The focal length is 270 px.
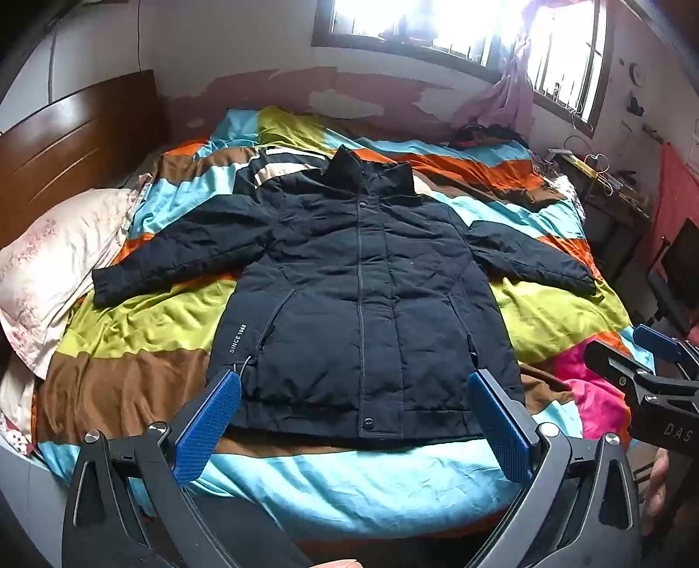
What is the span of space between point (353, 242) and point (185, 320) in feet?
1.10

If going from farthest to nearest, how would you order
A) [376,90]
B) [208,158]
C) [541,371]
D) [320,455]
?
[376,90], [208,158], [541,371], [320,455]

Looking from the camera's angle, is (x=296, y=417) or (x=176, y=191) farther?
(x=176, y=191)

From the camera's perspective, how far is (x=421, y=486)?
259 millimetres

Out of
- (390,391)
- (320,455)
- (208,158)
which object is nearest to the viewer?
(320,455)

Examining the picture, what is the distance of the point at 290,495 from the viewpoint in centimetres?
23.8

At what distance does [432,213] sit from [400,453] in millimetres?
531

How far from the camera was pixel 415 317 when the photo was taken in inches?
15.96

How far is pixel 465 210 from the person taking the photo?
776mm

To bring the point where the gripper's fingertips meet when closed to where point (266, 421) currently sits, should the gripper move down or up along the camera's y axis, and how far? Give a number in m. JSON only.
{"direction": "down", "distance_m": 0.116}

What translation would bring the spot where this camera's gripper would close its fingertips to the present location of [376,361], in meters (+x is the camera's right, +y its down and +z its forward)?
(0.033, 0.053, 0.211)

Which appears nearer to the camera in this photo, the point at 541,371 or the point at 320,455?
the point at 320,455

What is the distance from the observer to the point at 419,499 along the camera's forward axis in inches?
9.68

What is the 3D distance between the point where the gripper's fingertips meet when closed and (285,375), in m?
0.19

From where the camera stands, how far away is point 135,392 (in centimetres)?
26.6

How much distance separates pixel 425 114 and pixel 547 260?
1.00 metres

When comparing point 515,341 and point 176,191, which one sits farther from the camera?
point 176,191

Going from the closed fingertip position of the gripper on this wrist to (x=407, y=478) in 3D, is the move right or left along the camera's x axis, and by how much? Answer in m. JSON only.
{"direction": "right", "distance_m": 0.070}

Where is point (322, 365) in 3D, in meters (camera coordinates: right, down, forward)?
(-0.035, 0.085, 0.314)

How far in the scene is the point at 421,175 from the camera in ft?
2.86

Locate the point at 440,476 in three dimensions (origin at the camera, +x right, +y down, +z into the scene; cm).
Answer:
(11.2, 22.8, 26.6)

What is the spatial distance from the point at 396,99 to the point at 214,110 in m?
0.95

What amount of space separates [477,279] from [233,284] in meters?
0.46

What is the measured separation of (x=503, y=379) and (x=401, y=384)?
0.17 meters

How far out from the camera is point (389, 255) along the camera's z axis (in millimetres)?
501

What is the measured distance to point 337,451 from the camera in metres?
0.29

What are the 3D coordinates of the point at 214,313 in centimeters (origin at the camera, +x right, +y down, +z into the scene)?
(-21.7, 2.9, 38.4)
